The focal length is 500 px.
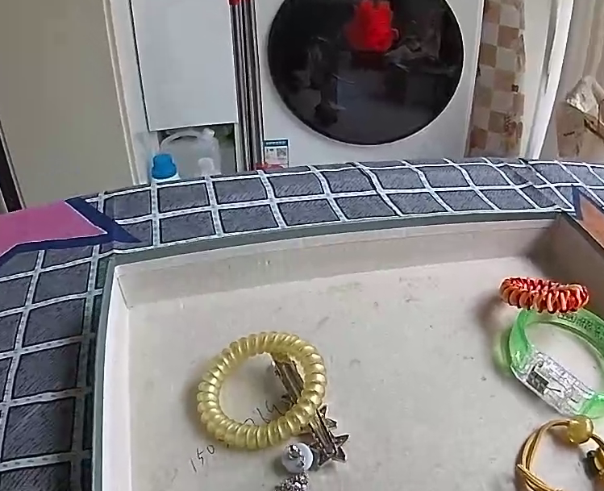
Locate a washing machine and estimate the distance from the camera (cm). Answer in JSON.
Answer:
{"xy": [360, 47], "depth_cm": 116.4}

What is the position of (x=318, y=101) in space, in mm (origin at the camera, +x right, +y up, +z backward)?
(45, 366, -1228)

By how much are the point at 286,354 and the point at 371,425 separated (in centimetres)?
4.9

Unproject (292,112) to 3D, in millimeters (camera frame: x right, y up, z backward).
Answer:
(-19, 340, -1237)

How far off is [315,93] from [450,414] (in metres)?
1.108

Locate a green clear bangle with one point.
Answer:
[566, 366]

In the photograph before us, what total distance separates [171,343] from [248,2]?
861mm

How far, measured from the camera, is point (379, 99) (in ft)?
4.089

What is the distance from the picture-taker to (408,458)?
0.190 metres

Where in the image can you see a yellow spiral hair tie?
(260, 390)

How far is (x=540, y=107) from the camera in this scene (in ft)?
4.684

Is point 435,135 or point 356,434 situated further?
point 435,135

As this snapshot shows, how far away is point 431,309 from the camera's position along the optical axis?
26.8 cm

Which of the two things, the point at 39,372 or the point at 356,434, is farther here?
the point at 39,372

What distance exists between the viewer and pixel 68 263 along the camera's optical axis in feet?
1.025

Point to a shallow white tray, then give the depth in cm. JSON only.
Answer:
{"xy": [118, 425], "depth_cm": 19.0}

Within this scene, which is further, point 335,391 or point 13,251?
point 13,251

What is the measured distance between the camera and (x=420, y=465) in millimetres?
187

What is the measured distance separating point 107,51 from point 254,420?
0.833 meters

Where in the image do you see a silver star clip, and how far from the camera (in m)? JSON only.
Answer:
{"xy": [323, 443], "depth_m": 0.189}

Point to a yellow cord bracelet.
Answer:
(575, 467)

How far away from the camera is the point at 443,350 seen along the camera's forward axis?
242mm

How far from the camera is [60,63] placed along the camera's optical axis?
32.09 inches
